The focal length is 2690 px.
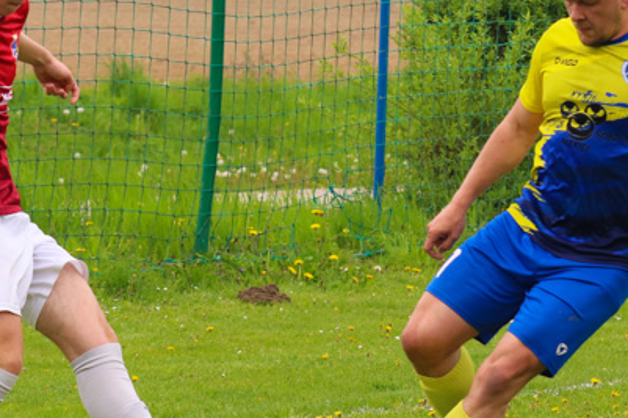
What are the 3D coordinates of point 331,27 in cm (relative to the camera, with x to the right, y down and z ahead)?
(13, -137, 2026)

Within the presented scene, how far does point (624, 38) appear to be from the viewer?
360 inches

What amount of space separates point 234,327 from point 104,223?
2556 millimetres

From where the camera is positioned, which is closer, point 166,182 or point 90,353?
point 90,353

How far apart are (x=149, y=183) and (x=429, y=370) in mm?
9634

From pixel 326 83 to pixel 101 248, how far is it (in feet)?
11.0

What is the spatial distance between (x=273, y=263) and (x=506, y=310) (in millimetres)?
8241

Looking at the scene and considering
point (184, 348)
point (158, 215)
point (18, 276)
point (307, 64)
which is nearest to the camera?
point (18, 276)

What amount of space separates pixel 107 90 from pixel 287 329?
36.9ft

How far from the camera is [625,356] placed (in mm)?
13843

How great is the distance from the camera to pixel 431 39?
1977 centimetres

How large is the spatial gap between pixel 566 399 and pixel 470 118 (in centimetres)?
750

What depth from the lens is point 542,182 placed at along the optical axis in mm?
9390

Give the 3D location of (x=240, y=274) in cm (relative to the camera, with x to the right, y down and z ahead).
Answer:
(-47, 42, 1722)

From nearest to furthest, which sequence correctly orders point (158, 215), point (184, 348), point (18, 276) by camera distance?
point (18, 276) → point (184, 348) → point (158, 215)

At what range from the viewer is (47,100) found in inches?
1082

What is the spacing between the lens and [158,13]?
54.1 meters

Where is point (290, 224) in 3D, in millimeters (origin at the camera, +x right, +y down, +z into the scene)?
(-159, 106, 18268)

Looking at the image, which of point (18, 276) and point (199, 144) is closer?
point (18, 276)

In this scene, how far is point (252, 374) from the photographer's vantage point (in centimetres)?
1336

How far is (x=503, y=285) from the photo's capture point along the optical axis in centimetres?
929

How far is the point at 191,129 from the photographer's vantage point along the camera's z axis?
27.6 meters

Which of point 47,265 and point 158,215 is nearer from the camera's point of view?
point 47,265
